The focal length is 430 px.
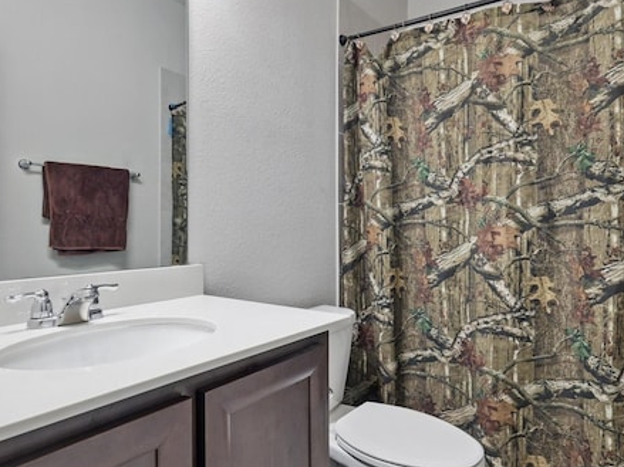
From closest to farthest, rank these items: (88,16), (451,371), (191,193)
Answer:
(88,16) < (191,193) < (451,371)

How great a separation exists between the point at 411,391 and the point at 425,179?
2.91 feet

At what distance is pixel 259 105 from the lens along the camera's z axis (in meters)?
1.57

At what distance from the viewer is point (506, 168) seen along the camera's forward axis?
5.19 feet

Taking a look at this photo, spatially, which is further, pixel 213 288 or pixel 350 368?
pixel 350 368

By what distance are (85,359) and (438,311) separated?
1.28 m

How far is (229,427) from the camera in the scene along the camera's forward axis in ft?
2.49

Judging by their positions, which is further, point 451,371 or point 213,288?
point 451,371

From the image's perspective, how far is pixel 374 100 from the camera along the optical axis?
6.01 ft

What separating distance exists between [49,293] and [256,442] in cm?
62

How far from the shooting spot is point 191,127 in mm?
1365

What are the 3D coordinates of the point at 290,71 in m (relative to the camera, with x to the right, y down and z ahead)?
(-0.08, -0.63, 1.70)

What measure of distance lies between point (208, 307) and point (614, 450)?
1.38 meters

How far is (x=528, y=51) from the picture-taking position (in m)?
1.55

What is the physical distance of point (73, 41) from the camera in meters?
1.12

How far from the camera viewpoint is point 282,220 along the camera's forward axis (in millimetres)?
1669

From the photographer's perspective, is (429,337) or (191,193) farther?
(429,337)

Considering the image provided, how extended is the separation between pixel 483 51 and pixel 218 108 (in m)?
1.00

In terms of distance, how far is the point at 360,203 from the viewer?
194cm

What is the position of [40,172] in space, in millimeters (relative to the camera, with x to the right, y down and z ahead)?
(-655, -147, 1057)

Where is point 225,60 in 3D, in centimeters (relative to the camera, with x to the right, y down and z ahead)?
(-29, -58, 145)

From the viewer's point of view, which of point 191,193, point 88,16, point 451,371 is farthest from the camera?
point 451,371

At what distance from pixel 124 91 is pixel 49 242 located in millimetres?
460
